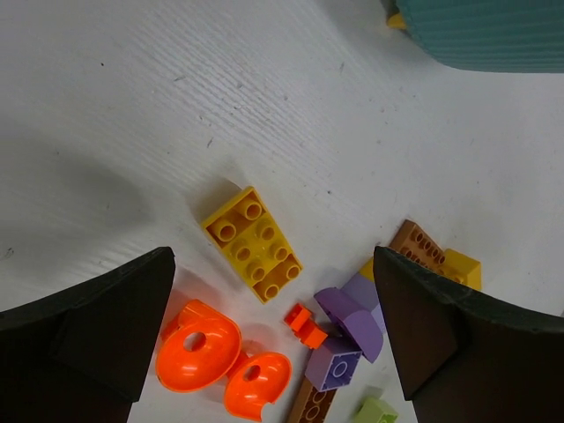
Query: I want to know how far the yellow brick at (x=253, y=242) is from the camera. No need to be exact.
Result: 18 cm.
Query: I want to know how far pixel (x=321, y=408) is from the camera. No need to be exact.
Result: 28 cm.
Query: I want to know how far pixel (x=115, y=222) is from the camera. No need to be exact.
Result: 15 cm.
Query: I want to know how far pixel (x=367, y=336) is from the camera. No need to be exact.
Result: 24 cm.
